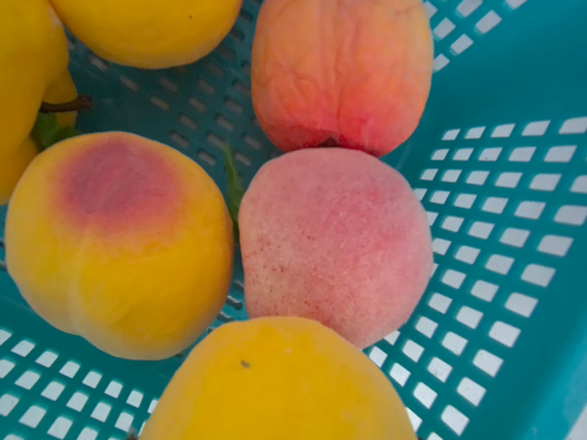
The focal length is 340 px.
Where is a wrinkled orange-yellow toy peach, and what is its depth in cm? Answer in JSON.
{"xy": [117, 228], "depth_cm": 10.0}
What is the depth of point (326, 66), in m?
0.110
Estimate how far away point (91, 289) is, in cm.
10.2
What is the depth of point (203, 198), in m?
0.113
